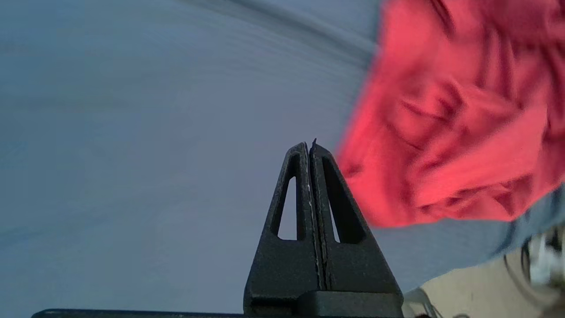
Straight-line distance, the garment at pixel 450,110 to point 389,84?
6.2 cm.
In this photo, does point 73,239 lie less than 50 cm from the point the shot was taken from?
Yes.
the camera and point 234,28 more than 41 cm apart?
No.
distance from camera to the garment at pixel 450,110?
27.3 cm.
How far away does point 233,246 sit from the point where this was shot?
23.1 cm.
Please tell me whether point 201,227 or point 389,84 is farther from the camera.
Point 389,84.
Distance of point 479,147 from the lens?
25.6 cm.
